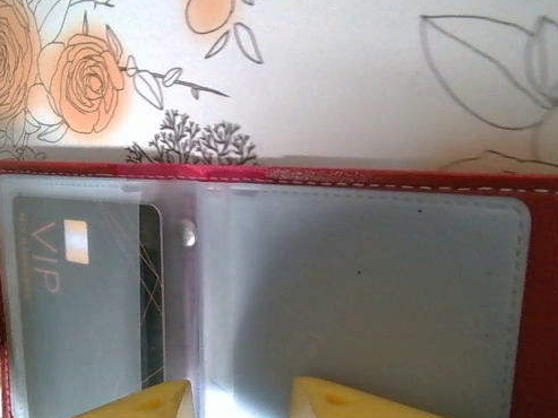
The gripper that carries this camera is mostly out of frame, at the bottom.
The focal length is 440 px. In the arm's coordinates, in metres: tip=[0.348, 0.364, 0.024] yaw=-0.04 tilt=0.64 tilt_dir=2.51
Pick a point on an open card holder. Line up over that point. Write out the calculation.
Open card holder: at (554, 298)
Where the gripper would land: (261, 386)
Gap right in the picture ≈ 0.053 m
Gap up in the picture ≈ 0.026 m
Picture right, in the arm's axes = (cos(yaw), sin(yaw)) = (cos(-0.04), sin(-0.04)) = (0.999, -0.040)
Picture up, in the arm's axes = (-sin(yaw), cos(yaw)) = (0.040, 0.999)
Move = gap right * picture right + gap up * picture up = 0.053 * (0.999, -0.040) + 0.026 * (0.040, 0.999) = (0.054, 0.024) m
New position = tip + move = (0.348, 0.364) + (0.054, 0.024) = (0.402, 0.388) m
Length of the move = sqrt(0.054^2 + 0.024^2) = 0.059 m
Lined up before the move (within 0.02 m)? 0.059 >= 0.02, so no
